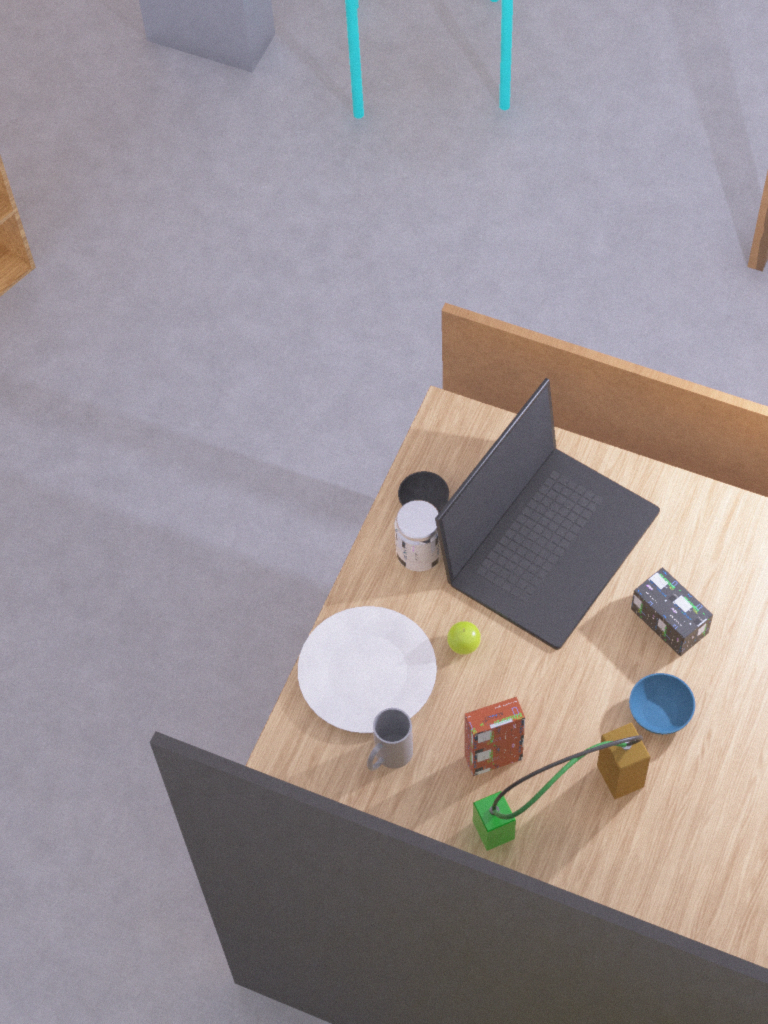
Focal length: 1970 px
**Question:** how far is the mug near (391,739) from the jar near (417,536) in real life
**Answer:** Between the jar near (417,536) and the mug near (391,739), the distance is 0.36 m.

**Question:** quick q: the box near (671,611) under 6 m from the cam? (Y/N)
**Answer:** Y

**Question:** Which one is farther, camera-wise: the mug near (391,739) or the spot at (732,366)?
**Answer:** In terms of distance to the camera, between the mug near (391,739) and the spot at (732,366) the larger belongs to the spot at (732,366).

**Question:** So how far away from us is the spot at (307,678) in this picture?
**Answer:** Looking through the camera, the spot at (307,678) is about 3.51 m away.

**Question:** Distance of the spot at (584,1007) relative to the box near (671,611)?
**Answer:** Taking depth into account, the box near (671,611) and the spot at (584,1007) are 0.73 m apart.

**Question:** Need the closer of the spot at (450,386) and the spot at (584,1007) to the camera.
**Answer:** Of the spot at (450,386) and the spot at (584,1007), nearest the camera position is the spot at (584,1007).

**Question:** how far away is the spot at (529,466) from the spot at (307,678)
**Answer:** The distance of the spot at (307,678) from the spot at (529,466) is about 0.58 m.

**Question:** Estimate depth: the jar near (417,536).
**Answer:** The jar near (417,536) appears at a camera distance of 3.52 m.

